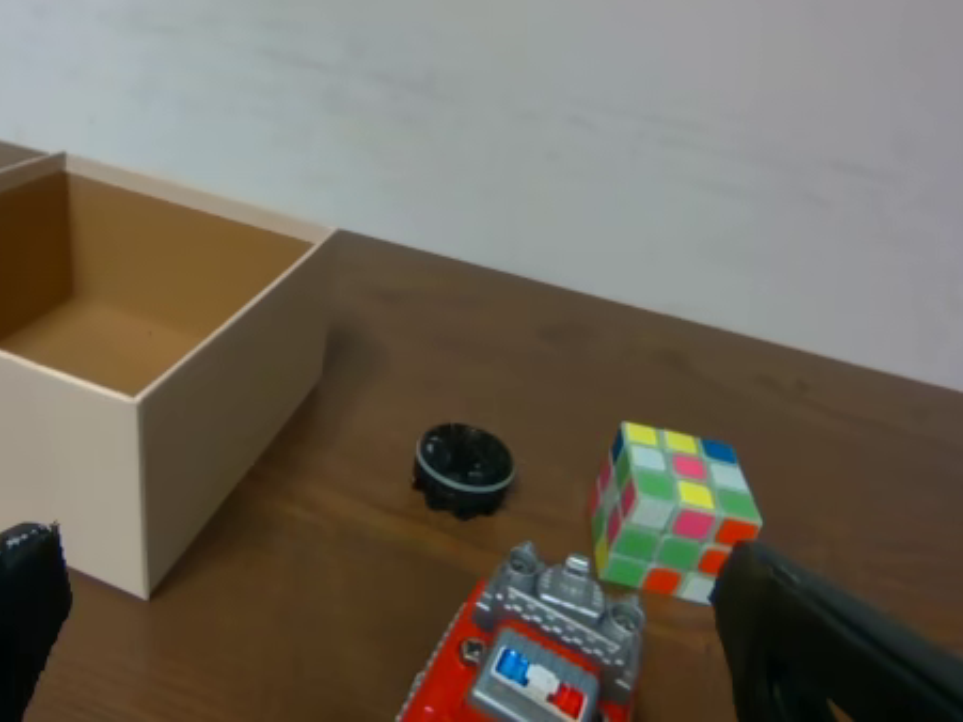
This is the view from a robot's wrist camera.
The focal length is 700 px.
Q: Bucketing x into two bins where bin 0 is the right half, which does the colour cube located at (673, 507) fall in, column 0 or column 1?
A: Column 0.
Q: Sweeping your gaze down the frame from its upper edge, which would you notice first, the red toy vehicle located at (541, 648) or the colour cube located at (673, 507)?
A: The colour cube.
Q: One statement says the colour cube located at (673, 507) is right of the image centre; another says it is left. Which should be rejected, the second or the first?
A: The second.
